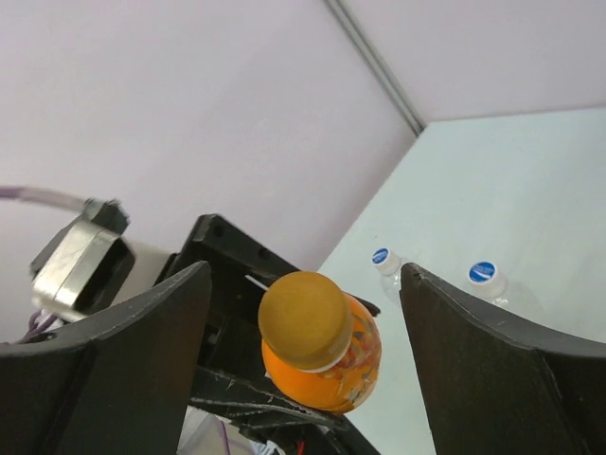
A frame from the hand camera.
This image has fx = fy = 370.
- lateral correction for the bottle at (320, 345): 0.006 m right
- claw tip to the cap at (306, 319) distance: 0.019 m
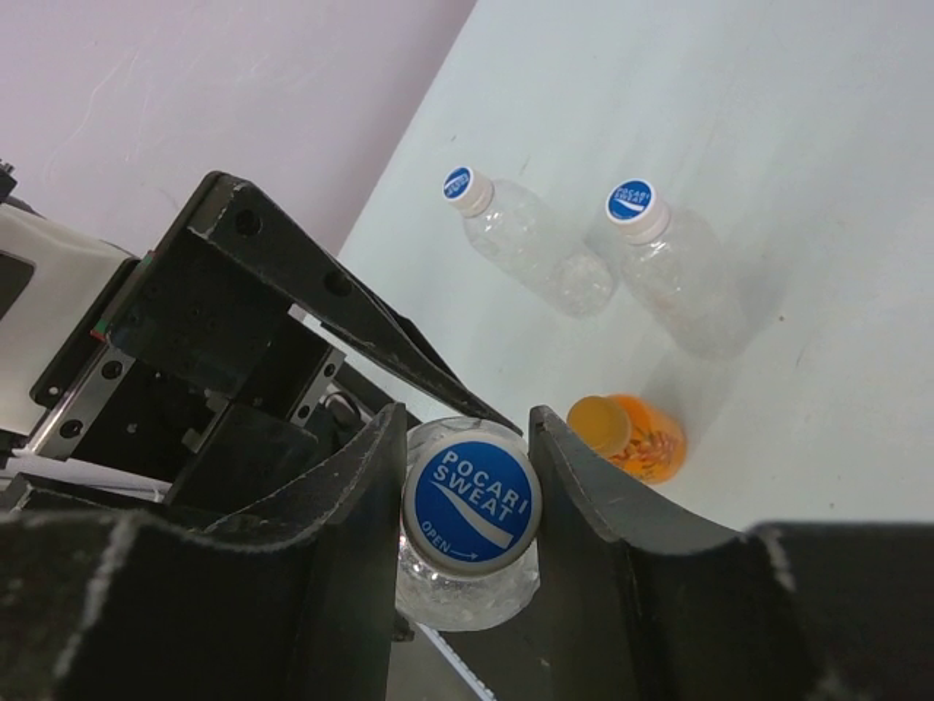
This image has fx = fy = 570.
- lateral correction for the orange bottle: 0.108 m right
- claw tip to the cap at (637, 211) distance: 0.207 m
